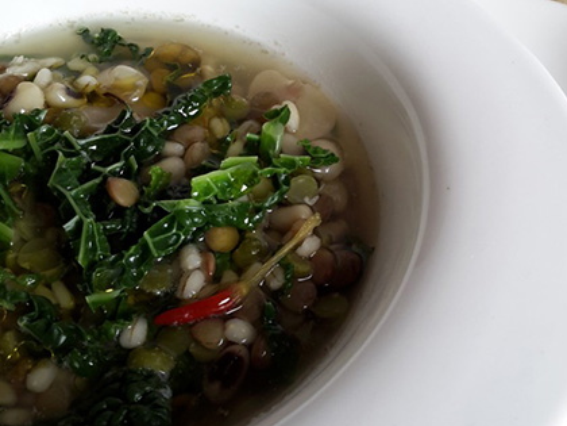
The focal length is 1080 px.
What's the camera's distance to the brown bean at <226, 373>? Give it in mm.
I'd estimate 237mm.
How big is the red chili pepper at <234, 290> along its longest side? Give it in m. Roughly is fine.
0.04m end to end.
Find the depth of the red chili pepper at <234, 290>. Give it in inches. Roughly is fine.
10in or so.
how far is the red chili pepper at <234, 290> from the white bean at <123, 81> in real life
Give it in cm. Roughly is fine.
It's about 7cm.
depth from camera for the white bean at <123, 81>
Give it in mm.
Looks like 282mm.
